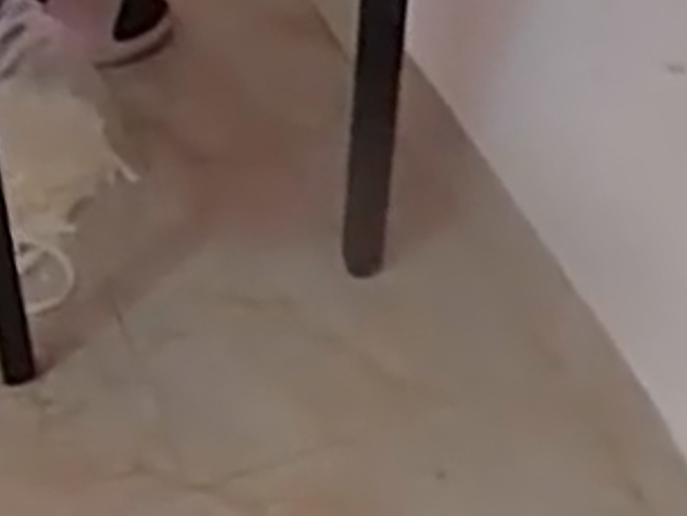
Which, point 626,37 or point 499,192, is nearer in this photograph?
point 626,37

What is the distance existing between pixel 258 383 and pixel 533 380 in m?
0.250

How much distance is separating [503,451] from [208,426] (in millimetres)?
261

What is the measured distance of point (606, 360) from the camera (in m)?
1.489

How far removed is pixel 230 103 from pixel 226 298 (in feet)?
1.042

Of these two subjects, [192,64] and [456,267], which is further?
[192,64]

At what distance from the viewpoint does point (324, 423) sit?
4.723 ft

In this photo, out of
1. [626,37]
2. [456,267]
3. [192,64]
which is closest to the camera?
[626,37]

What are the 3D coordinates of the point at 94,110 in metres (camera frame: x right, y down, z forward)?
(-0.244, -0.145, 1.602)

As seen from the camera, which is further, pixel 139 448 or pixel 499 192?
pixel 499 192

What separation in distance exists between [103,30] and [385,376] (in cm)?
56.1

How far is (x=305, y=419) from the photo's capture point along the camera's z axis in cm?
144.2

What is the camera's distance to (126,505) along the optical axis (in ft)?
4.479

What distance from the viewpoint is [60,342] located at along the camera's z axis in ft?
4.849

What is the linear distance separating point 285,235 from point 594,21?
1.323 ft

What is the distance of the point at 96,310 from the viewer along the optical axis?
1.497 meters

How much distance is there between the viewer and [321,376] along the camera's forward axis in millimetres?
1486

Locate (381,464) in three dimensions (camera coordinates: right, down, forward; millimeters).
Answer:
(33, 179, 1408)

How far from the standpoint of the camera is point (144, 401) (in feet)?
4.751

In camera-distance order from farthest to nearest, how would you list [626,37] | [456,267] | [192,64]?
[192,64] → [456,267] → [626,37]

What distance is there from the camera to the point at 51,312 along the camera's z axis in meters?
1.502

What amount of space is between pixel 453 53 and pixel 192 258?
32.3 cm

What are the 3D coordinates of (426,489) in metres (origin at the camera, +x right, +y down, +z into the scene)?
(0.072, 0.200, 1.404)
